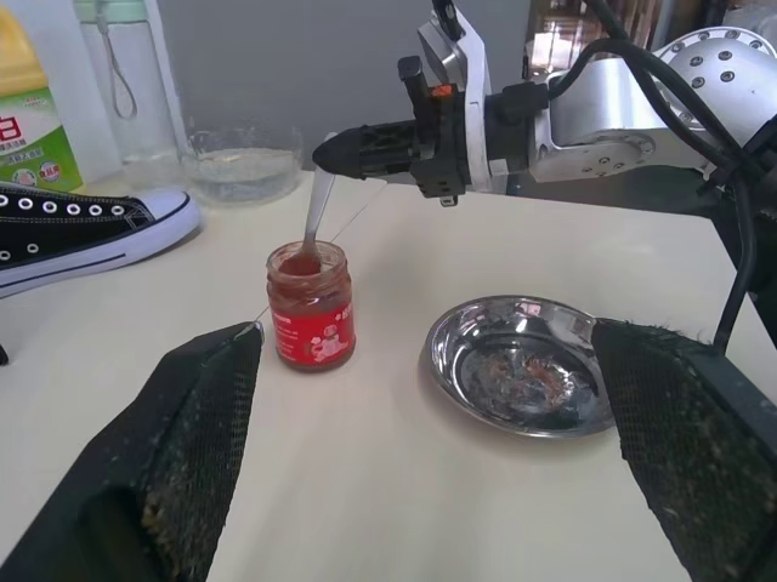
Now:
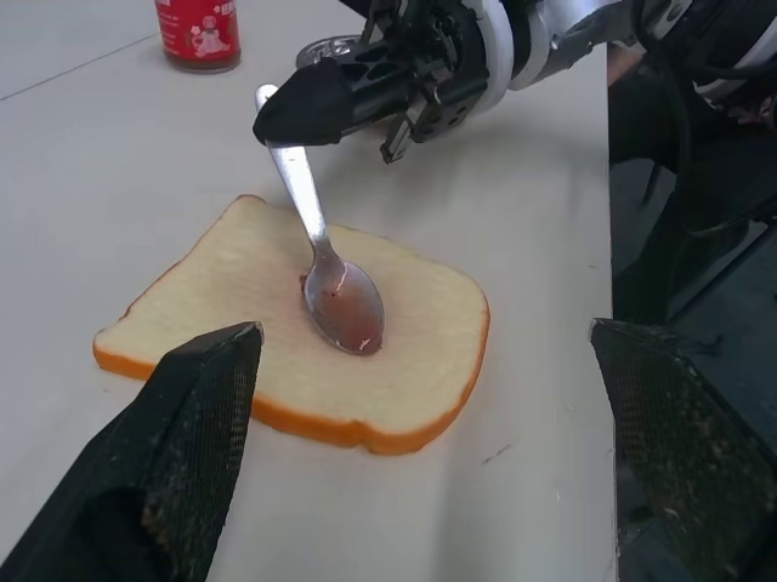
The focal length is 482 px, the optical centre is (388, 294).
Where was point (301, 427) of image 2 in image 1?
out of view
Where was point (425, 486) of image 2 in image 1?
out of view
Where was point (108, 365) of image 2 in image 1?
out of view
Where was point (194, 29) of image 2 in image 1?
[314, 338]
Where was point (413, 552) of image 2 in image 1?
out of view
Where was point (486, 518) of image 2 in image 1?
out of view
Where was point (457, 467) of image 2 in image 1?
out of view
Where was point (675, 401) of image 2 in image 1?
on the gripper
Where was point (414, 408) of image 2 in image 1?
out of view
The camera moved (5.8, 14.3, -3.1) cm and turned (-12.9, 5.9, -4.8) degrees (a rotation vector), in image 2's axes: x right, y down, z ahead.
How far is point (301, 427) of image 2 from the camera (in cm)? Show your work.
Same point in image 1: out of view, so can't triangulate
Depth ≈ 16.0 cm
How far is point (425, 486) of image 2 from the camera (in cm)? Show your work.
Same point in image 1: out of view, so can't triangulate
Depth ≈ 15.7 cm
